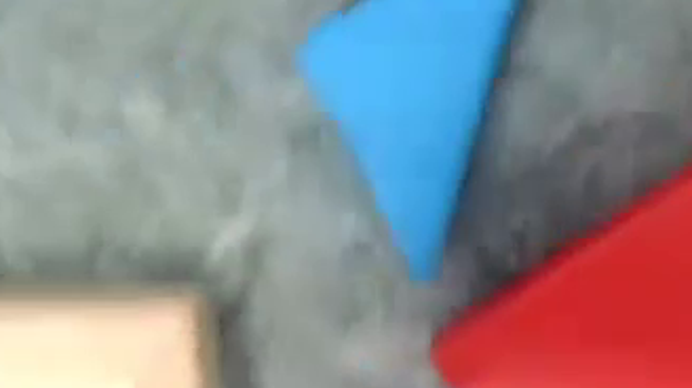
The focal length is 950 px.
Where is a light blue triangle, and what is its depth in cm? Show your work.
Pixel: (423, 70)
Endpoints: (308, 36), (489, 92)
Apparent size = √((489 − 308)² + (92 − 36)²) = 189 px
True size ≈ 2.5 cm
Distance = focal length × true size / apparent size = 950 × 2.5 / 189 = 12.6 cm
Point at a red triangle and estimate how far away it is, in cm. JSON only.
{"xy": [657, 367], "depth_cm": 13.7}
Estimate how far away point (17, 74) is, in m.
0.138
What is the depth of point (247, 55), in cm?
13.5
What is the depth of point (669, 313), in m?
0.134
